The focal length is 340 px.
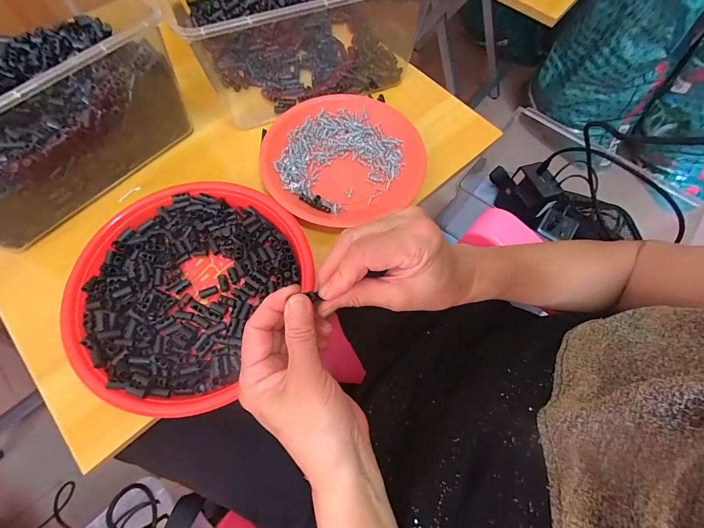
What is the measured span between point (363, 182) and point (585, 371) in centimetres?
29.6

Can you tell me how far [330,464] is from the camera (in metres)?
0.203

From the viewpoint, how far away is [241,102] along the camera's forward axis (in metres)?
0.459

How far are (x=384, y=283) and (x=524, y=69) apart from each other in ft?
3.819

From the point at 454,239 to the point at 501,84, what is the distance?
767 mm

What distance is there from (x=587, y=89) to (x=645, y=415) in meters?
0.942

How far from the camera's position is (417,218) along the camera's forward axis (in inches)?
8.90

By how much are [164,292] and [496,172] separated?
0.580m

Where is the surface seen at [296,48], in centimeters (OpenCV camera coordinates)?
(-8.2, -31.8, 49.6)

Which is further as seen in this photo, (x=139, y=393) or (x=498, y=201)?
(x=498, y=201)

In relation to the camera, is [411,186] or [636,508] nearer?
[636,508]

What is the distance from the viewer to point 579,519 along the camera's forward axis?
0.174m

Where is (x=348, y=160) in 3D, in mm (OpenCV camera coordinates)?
(-5, -133, 433)

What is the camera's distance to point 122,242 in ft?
1.186

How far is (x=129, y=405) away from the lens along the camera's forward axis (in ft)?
0.955

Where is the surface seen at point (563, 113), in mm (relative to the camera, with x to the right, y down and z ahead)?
(563, -399, 894)

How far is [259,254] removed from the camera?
371mm

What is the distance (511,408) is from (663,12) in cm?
89.4

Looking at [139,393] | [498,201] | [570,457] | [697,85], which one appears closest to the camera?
[570,457]

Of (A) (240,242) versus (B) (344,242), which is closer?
(B) (344,242)

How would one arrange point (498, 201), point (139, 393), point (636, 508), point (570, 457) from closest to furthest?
1. point (636, 508)
2. point (570, 457)
3. point (139, 393)
4. point (498, 201)

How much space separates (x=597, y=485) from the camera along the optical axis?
0.601 feet

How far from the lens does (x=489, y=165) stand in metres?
0.694
